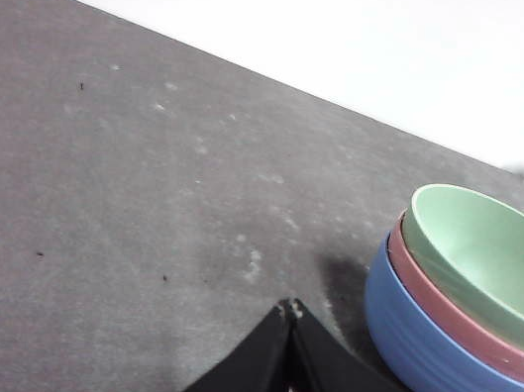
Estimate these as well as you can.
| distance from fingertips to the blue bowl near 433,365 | 16.6 cm |
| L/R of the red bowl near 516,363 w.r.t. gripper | Right |
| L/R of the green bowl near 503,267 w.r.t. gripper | Right |
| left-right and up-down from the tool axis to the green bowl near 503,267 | Right: 17.3 cm and down: 9.0 cm |
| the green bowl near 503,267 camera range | 36.5 cm |
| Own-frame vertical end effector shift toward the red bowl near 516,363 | Down |
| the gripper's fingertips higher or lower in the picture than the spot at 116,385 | Higher |
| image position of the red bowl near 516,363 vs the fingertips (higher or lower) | Lower |
